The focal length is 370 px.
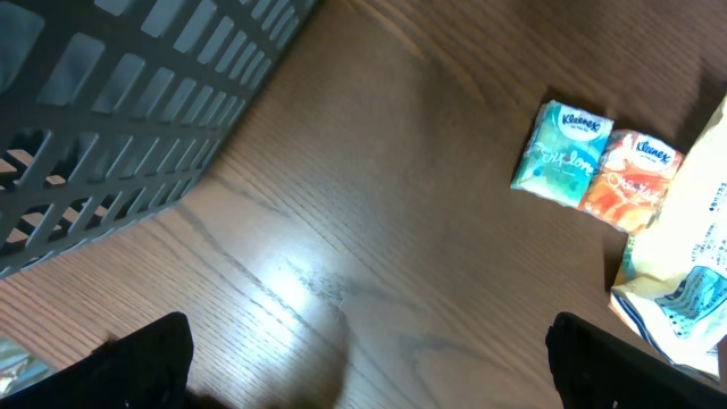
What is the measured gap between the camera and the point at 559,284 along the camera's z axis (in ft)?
1.076

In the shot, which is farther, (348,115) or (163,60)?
(348,115)

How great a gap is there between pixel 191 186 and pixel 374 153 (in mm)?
163

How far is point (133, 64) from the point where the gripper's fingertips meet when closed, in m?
0.133

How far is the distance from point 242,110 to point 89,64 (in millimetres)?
178

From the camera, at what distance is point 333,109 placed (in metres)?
0.324

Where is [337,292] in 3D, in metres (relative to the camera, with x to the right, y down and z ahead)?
(-0.026, 0.080, 0.340)

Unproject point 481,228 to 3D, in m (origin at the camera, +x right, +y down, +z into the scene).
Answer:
(0.101, 0.021, 0.327)

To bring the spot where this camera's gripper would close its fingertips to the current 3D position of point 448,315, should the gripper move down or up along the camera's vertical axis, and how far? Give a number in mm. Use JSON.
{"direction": "down", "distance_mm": 67}

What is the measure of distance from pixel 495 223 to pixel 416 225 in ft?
0.230

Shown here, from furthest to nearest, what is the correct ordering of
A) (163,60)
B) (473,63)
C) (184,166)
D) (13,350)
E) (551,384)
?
(13,350), (551,384), (473,63), (184,166), (163,60)

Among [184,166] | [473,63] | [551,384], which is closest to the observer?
[184,166]

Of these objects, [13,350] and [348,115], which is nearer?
[348,115]

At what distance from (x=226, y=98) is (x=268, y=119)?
0.083m

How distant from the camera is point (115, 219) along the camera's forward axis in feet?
0.728

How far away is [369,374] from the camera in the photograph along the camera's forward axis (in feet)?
1.134

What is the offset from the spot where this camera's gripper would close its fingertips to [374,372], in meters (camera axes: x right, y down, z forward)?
(0.008, 0.123, 0.250)

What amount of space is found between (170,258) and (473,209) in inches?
11.15

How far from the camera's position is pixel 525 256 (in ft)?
1.074

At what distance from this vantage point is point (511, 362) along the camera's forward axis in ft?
1.107

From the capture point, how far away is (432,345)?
340 millimetres

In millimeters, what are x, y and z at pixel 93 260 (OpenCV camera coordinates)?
(-262, 53, 351)

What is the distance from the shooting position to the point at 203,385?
35.6 cm

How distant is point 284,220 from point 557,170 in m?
0.233

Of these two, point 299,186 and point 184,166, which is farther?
point 299,186

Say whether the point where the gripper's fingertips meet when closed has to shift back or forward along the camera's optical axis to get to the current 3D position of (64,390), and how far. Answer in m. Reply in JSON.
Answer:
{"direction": "back", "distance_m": 0.036}

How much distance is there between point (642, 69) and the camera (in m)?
0.307
